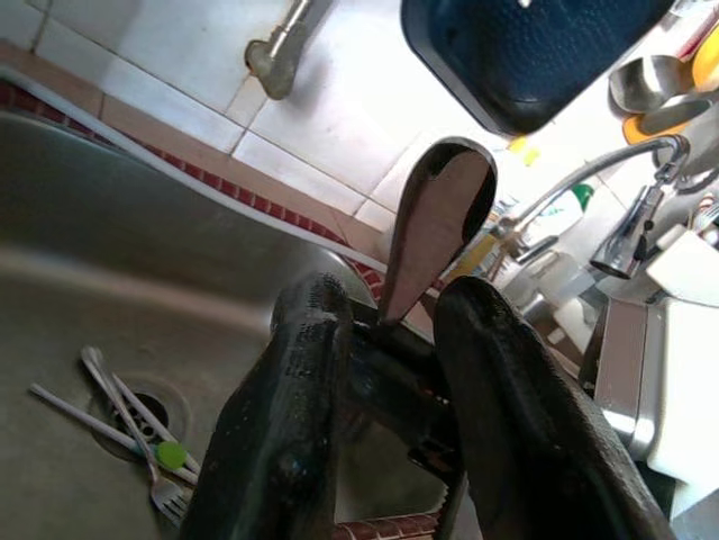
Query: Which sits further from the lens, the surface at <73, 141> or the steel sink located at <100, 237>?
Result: The steel sink located at <100, 237>.
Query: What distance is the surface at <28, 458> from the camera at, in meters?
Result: I'd say 0.314 meters.
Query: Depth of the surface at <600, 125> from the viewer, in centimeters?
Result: It's about 67.3 centimeters away.
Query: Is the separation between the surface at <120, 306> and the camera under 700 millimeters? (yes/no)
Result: yes
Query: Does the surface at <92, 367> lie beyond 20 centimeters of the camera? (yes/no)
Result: yes
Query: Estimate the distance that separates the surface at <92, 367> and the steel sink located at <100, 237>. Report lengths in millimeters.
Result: Estimated: 117 millimeters.
